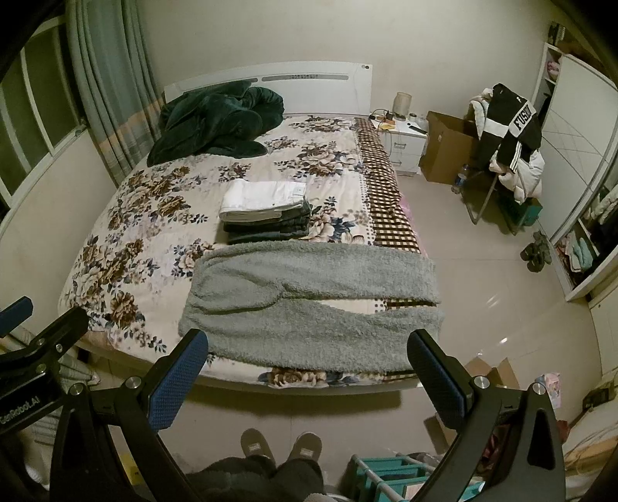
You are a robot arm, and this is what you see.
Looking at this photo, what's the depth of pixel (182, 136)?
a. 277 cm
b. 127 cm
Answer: b.
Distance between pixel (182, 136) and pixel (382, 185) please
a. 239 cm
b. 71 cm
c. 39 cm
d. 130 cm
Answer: d.
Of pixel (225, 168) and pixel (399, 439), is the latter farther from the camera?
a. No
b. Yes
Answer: a.
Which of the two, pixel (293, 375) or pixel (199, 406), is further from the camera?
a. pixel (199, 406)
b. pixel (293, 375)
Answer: a.
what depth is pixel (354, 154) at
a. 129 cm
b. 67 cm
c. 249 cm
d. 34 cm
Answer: a.
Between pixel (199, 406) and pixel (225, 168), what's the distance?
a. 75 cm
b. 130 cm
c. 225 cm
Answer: b.
